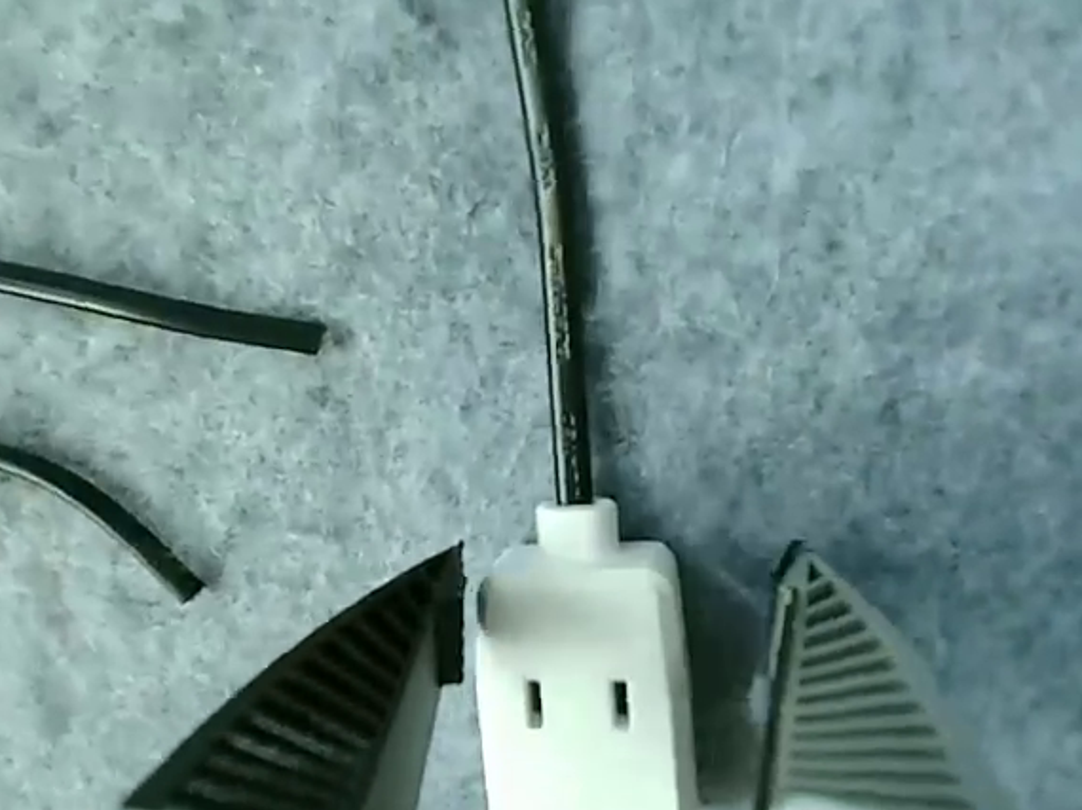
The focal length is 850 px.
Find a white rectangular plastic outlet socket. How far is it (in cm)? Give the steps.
Position in the image: (585, 742)
Endpoints: (480, 714), (690, 697)
Size in pixels = sqrt((690 - 480)**2 + (714 - 697)**2) = 211 px
Actual size ~ 3.0 cm
Depth = focal length * actual size / size in pixels = 850 * 3.0 / 211 = 12.1 cm
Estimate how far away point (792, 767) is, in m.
0.084
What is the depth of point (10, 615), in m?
0.159
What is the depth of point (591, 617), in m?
0.121
